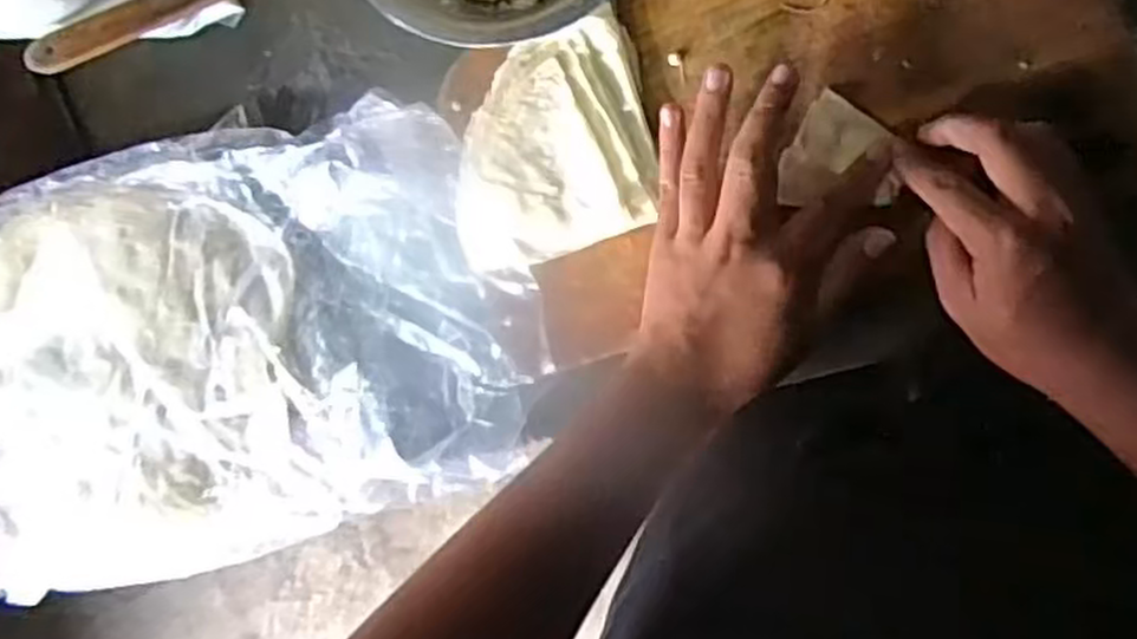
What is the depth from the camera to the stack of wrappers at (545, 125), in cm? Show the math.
Opposite edges: (608, 7), (477, 270)
True size across the view ≈ 15.8 cm
Size in pixels = √((608 - 477)² + (270 - 7)²) = 294 px
Focal length ≈ 930 px
Depth = focal length × true size / size in pixels = 930 × 15.8 / 294 = 50.0 cm
